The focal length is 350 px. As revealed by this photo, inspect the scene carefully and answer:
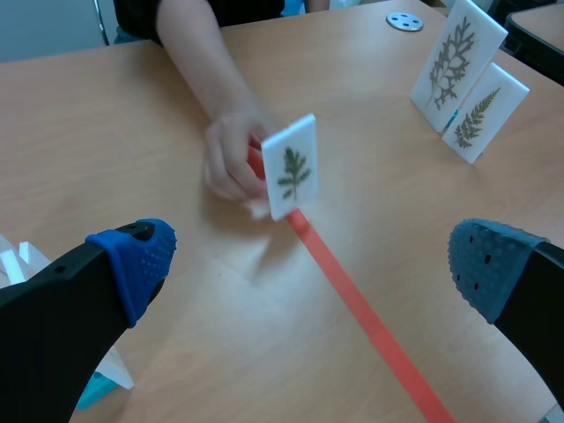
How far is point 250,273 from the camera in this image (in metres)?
0.331

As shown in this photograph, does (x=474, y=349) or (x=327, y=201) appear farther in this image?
(x=327, y=201)

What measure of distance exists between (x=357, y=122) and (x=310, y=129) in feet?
0.653

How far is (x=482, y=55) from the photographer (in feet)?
1.322

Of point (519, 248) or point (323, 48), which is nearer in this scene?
point (519, 248)

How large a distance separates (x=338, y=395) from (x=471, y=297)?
0.700 ft

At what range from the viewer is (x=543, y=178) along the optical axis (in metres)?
0.446

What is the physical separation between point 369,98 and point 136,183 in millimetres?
345

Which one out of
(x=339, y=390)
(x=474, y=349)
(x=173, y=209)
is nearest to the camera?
(x=339, y=390)

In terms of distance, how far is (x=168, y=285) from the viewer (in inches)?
12.43

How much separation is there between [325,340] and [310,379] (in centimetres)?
3.5

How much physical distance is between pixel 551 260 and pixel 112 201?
375mm

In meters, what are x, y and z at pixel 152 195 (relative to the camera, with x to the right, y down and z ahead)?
(-0.143, -0.025, 0.372)

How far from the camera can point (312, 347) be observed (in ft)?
0.974

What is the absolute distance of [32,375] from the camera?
6.4cm

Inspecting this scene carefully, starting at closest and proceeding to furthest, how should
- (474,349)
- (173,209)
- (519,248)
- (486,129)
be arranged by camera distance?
1. (519,248)
2. (474,349)
3. (173,209)
4. (486,129)

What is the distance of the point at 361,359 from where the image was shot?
29.5 cm

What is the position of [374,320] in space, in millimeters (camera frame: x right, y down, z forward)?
(82, 93, 316)

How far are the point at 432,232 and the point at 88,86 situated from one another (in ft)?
1.566

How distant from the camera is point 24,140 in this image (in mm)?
400

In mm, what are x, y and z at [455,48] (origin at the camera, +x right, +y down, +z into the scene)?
(216, -216, 436)

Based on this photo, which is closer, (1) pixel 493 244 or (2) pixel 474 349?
(1) pixel 493 244

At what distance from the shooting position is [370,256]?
1.162 ft
